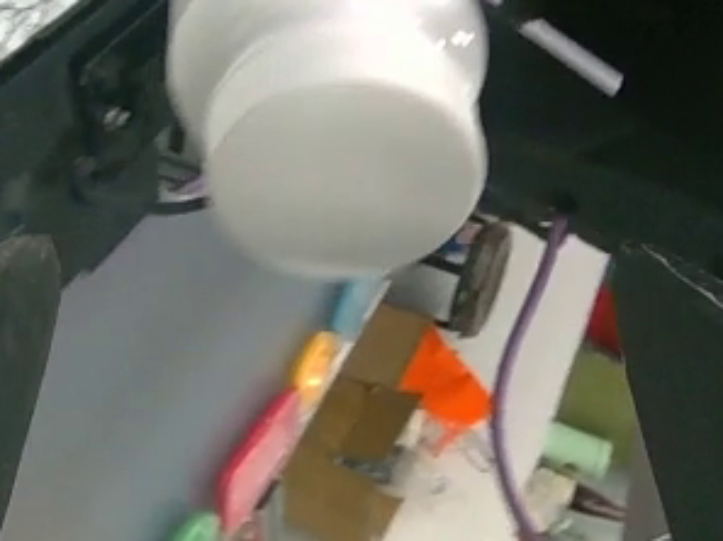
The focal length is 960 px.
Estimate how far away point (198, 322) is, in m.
0.60
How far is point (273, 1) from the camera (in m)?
0.13
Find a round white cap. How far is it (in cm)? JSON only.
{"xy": [344, 130], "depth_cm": 12.7}
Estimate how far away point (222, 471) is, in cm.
72.6
